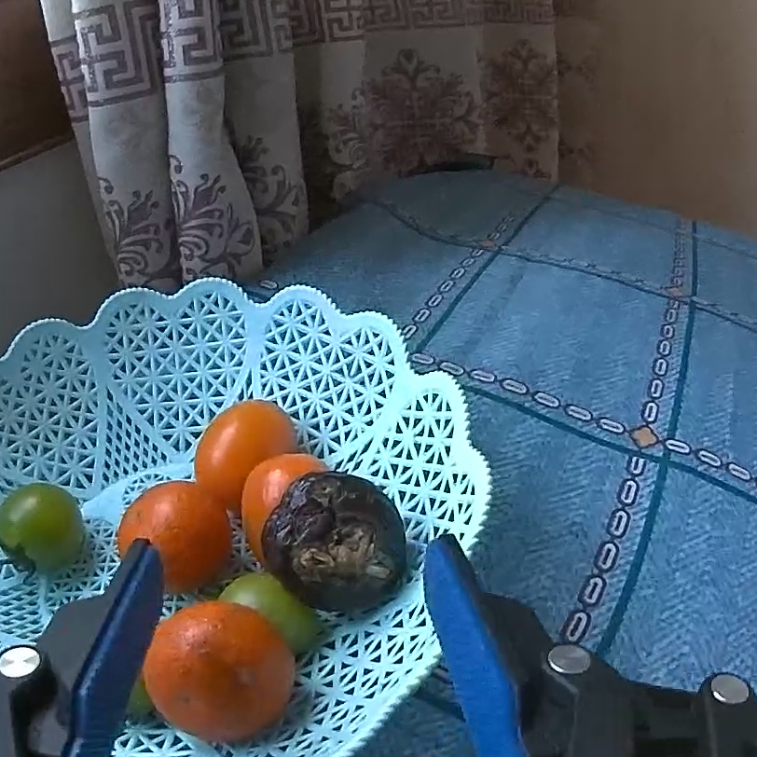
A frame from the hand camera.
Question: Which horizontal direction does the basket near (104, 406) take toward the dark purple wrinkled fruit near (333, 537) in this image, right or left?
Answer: right

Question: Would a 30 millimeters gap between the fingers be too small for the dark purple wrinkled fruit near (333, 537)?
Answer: yes

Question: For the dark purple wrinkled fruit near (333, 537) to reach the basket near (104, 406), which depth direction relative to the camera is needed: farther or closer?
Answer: farther

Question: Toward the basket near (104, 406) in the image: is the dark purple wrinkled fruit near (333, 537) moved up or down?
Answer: up

